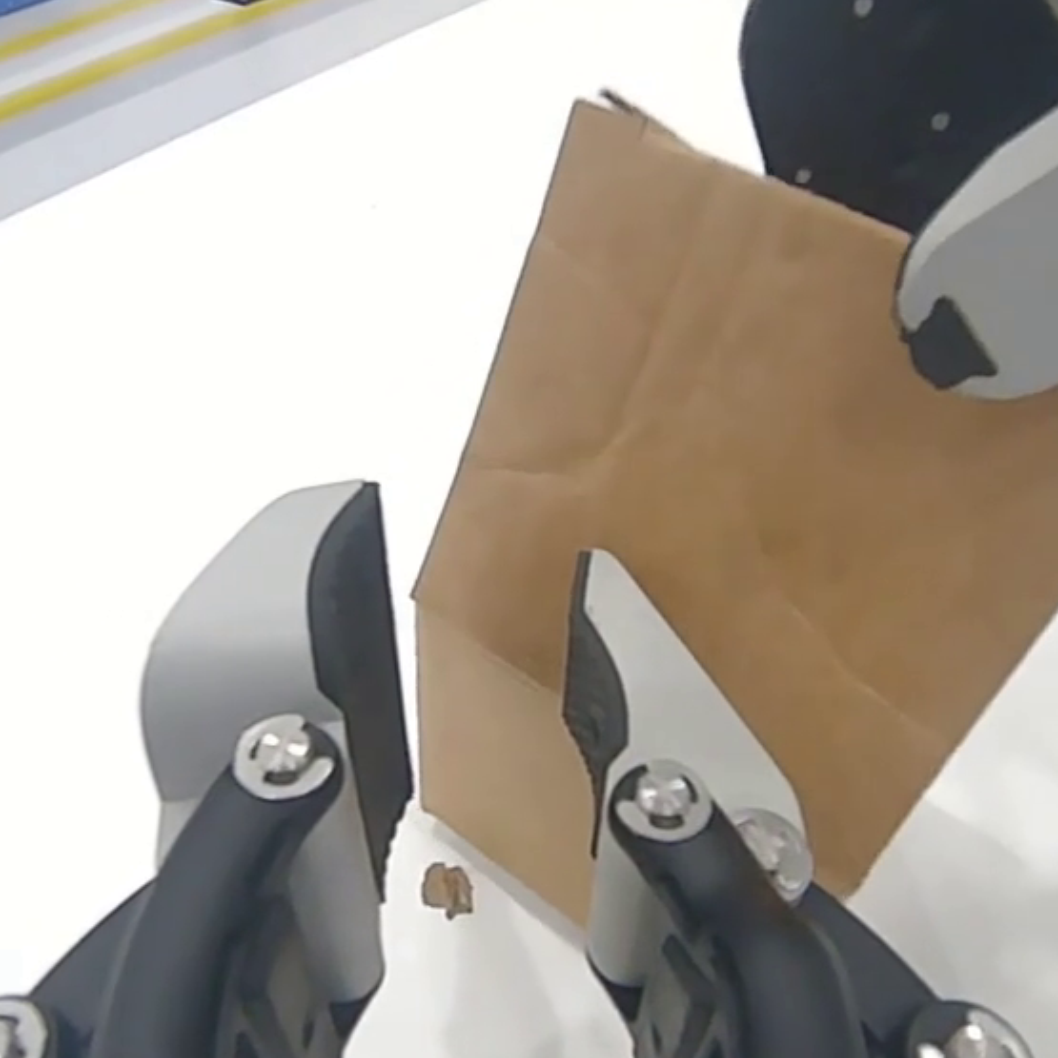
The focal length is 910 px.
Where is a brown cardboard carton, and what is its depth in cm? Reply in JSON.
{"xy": [708, 406], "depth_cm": 12.1}
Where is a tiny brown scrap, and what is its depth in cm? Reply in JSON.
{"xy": [445, 889], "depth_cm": 20.9}
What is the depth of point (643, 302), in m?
0.118
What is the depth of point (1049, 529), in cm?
11.0
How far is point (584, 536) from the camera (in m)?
0.134
